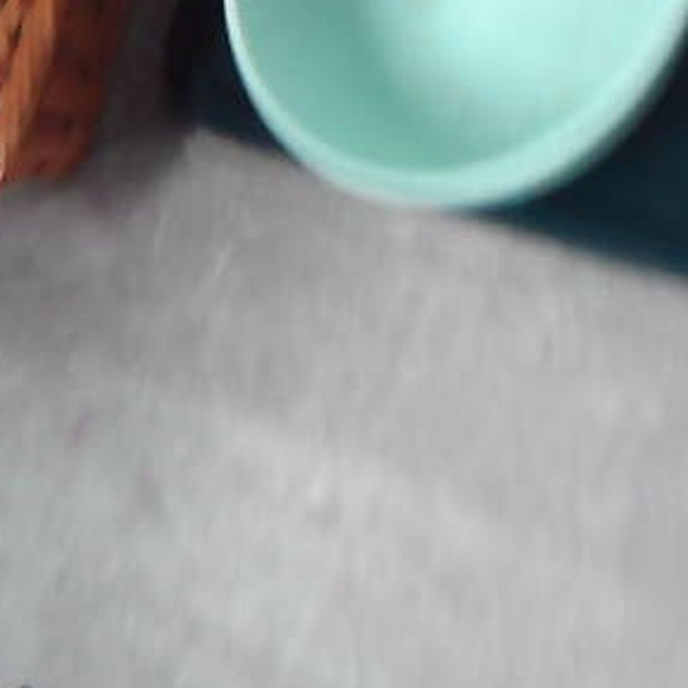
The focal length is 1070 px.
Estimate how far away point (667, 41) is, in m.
0.24
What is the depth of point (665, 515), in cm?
28.6
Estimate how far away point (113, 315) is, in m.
0.35
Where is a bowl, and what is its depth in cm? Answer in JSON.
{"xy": [451, 51], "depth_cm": 30.4}
